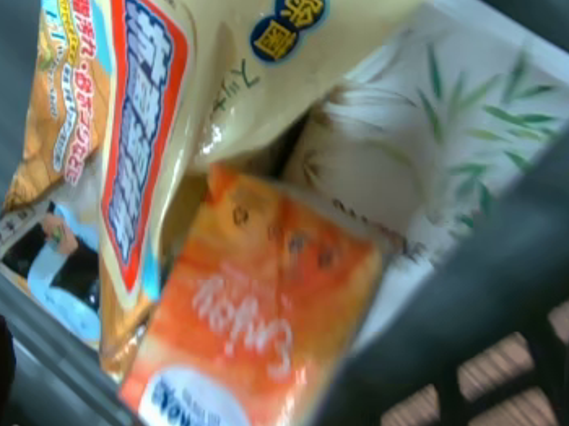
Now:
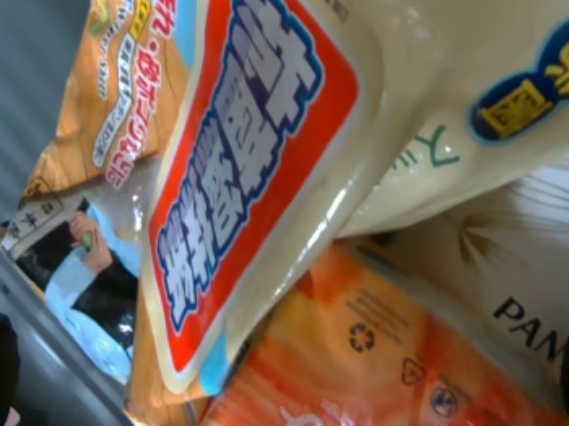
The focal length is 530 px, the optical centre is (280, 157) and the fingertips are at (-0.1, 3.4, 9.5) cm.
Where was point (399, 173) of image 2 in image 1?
[234, 100]
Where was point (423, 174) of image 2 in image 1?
[245, 95]
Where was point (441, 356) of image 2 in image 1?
[292, 219]
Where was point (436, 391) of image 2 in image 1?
[289, 240]
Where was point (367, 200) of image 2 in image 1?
[218, 120]
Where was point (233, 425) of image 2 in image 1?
[170, 304]
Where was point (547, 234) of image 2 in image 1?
[350, 152]
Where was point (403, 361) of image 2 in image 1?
[268, 226]
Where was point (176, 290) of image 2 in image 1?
[122, 237]
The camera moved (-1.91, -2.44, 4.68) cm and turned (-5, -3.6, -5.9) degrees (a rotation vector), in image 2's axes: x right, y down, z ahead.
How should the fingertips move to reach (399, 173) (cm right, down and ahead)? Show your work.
Match in image 1: (234, 100)
Lens distortion: small
With the camera's turn undone = (234, 100) rotated by (5, 3.6, 5.9) degrees = (276, 50)
Parallax in x = 276 - 399 = -123 px
Pixels from centre = 276 - 280 = -4 px
Depth = (focal length * move right - pixels from centre * move ahead) / parallax = (530 * (-1.91) - (-4) * 4.68) / (-123) = (-1012.3 - (-18.72)) / (-123) = -993.58 / (-123) = 8.1 cm
Right of the camera = (x - centre x) * depth / focal length = (399 - 280) * 8.1 / 530 = 1.8 cm
Down from the camera = (y - centre y) * depth / focal length = (173 - 157) * 8.1 / 530 = 0.2 cm
Offset = (right, down, depth) - fingertips = (1.8, 0.2, 8.1) - (-0.1, 3.4, 9.5) = (1.9, -3.2, -1.4) cm
Between the fingers? no
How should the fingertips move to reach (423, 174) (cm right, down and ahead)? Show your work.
Match in image 1: (245, 95)
Lens distortion: small
With the camera's turn undone = (245, 95) rotated by (5, 3.6, 5.9) degrees = (287, 46)
Parallax in x = 287 - 423 = -136 px
Pixels from centre = 287 - 280 = 7 px
Depth = (focal length * move right - pixels from centre * move ahead) / parallax = (530 * (-1.91) - 7 * 4.68) / (-136) = (-1012.3 - 32.76) / (-136) = -1045.06 / (-136) = 7.7 cm
Right of the camera = (x - centre x) * depth / focal length = (423 - 280) * 7.7 / 530 = 2.1 cm
Down from the camera = (y - centre y) * depth / focal length = (174 - 157) * 7.7 / 530 = 0.2 cm
Offset = (right, down, depth) - fingertips = (2.1, 0.2, 7.7) - (-0.1, 3.4, 9.5) = (2.2, -3.2, -1.8) cm
Between the fingers? no
